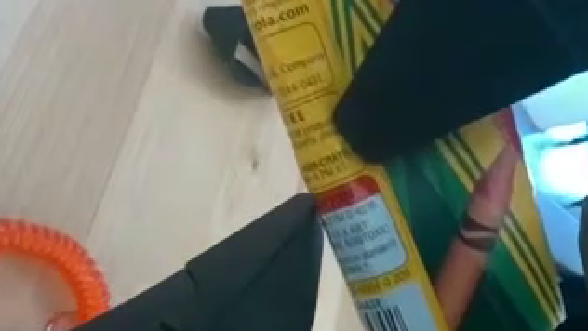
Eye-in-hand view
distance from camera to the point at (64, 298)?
around 207 millimeters
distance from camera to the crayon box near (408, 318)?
around 97 millimeters
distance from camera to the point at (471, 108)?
around 83 millimeters
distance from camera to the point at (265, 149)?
around 293 millimeters
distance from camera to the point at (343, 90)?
around 93 millimeters
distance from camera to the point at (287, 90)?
around 95 millimeters
